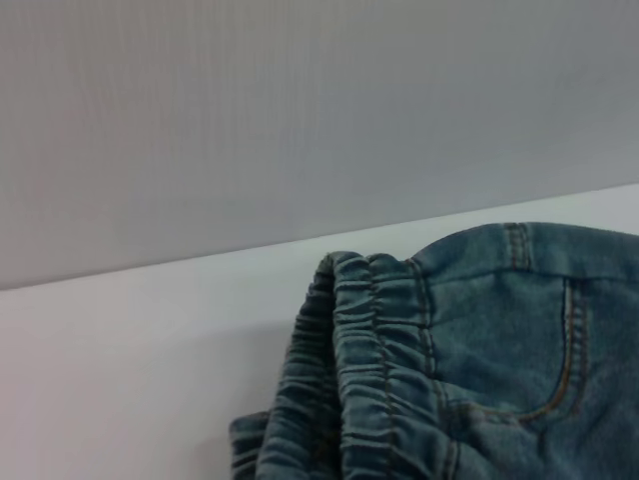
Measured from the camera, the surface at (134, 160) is 0.306 metres away.
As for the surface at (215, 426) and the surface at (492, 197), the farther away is the surface at (492, 197).
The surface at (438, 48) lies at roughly 0.314 metres from the camera.
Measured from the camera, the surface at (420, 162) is 0.365 metres away.
